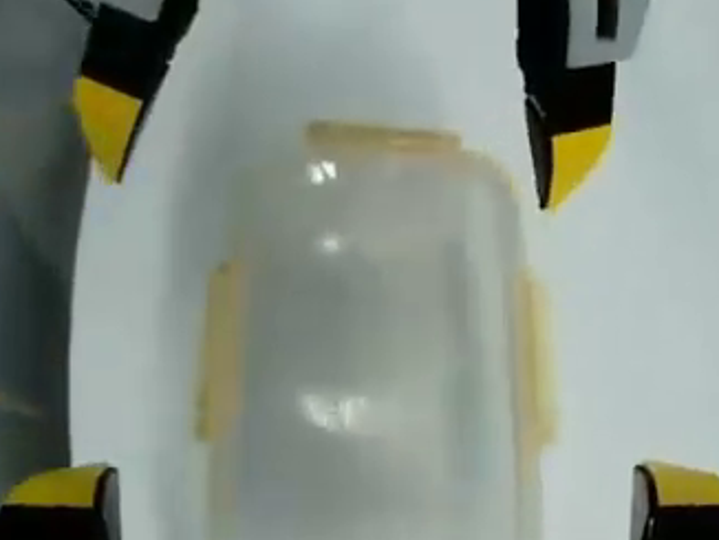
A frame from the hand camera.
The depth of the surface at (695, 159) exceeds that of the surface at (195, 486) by 99 mm.
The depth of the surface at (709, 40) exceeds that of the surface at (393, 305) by 137 mm.
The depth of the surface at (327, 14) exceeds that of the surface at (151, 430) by 104 mm.
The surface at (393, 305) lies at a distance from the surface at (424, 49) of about 187 mm.
